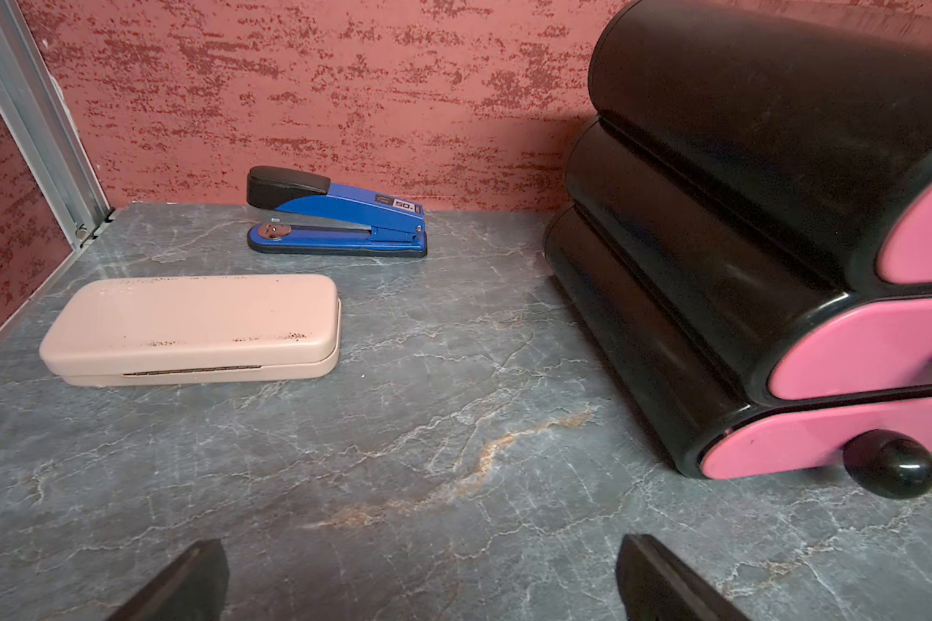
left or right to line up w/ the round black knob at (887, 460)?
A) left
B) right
B
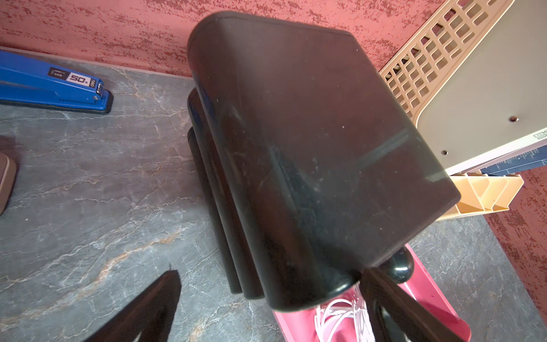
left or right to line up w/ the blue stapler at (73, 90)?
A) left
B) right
A
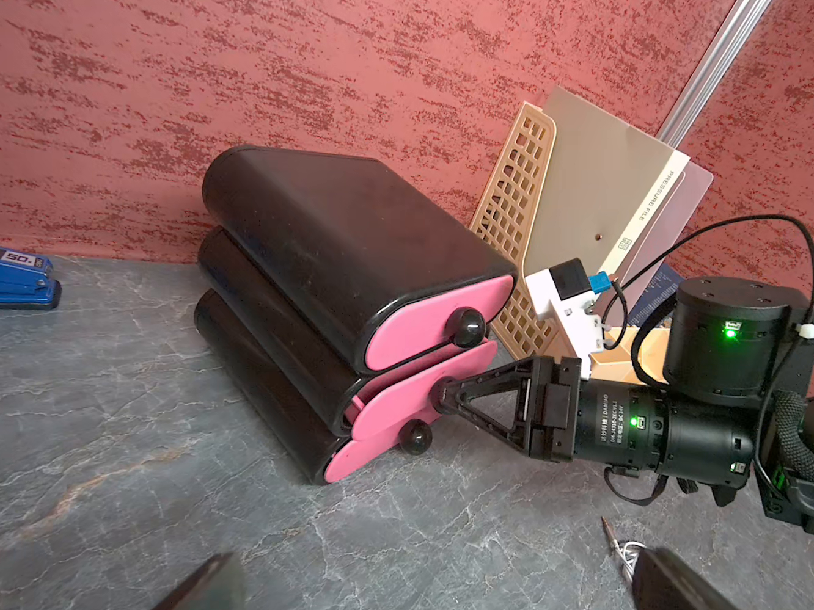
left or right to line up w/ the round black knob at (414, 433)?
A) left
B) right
A
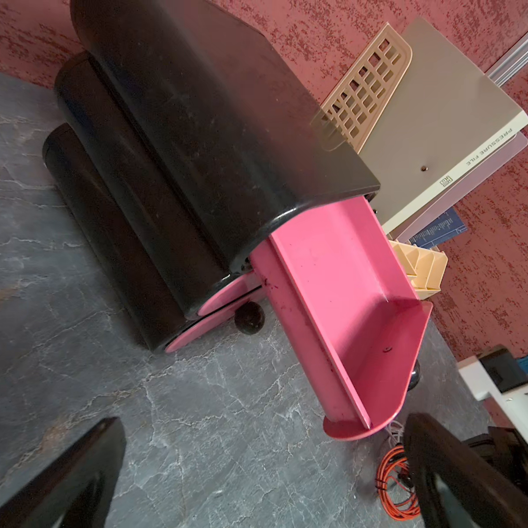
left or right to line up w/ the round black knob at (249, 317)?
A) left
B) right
A
